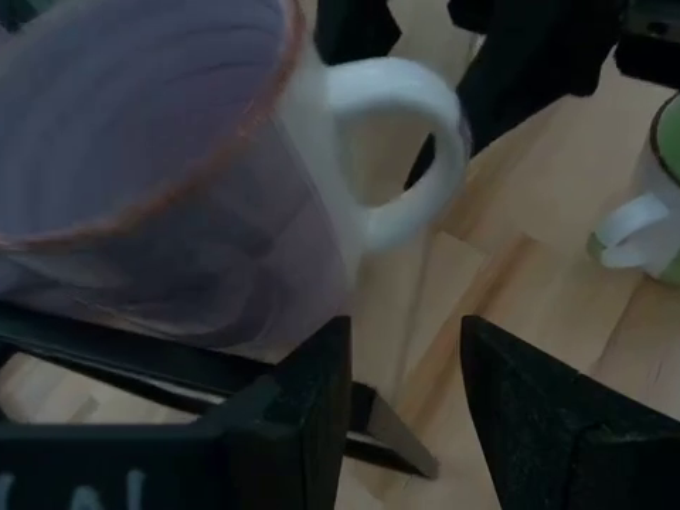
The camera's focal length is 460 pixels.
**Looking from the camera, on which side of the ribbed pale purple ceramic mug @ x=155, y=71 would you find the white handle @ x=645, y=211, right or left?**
Right

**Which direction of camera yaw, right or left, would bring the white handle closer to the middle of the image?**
Right

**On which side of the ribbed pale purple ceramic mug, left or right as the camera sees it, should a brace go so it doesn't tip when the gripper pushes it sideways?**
Left

